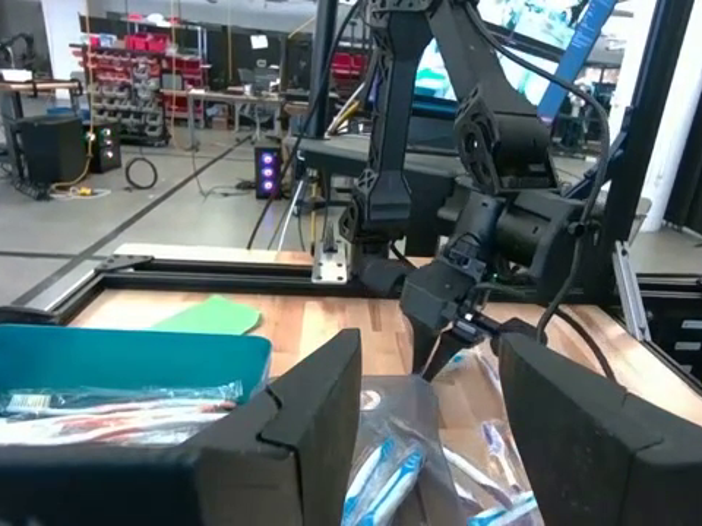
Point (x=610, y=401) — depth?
Approximately 2.7 inches.

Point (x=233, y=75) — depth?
Approximately 200.4 inches.

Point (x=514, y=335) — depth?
Approximately 4.0 inches.

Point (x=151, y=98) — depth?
Approximately 197.0 inches.

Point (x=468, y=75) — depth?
Approximately 16.9 inches.

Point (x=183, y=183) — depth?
Approximately 181.6 inches.

